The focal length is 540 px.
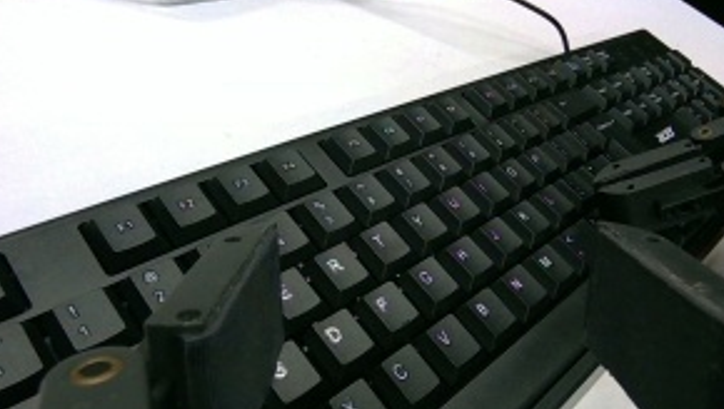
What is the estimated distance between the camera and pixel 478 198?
208 millimetres

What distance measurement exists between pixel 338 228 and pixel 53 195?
9.4 cm

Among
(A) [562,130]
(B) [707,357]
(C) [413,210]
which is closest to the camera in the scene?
(B) [707,357]

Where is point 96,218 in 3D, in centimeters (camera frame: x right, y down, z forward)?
(-7.4, 0.4, 15.6)

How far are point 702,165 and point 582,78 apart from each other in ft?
0.384

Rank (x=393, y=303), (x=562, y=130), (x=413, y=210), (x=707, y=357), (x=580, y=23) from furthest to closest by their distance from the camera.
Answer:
(x=580, y=23), (x=562, y=130), (x=413, y=210), (x=393, y=303), (x=707, y=357)

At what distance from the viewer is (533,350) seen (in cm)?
16.9

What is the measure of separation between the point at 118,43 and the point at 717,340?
9.78 inches

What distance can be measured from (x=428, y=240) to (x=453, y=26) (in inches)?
8.06

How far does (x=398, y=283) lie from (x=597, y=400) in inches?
3.32

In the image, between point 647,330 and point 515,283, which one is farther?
point 515,283

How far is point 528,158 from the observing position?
23.1cm

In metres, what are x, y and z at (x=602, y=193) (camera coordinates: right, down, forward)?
(0.098, -0.005, 0.214)

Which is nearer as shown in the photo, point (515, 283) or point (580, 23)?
point (515, 283)

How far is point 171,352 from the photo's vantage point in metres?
0.068

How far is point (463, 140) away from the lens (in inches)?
8.87

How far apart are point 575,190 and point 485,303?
0.084 metres

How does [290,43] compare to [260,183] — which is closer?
[260,183]

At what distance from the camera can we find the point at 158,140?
21.1cm

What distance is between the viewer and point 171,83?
0.235m

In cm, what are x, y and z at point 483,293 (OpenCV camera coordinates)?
(4.0, 2.9, 17.6)

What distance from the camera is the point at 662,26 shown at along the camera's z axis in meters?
0.450

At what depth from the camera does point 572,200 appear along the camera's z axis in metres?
0.224
